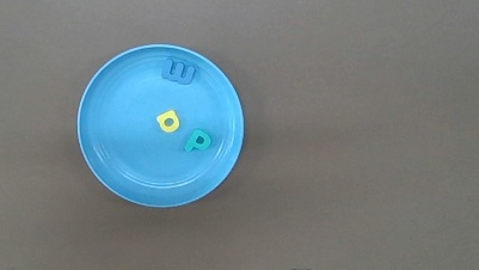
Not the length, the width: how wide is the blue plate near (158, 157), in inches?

7.8

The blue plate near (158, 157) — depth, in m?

0.578

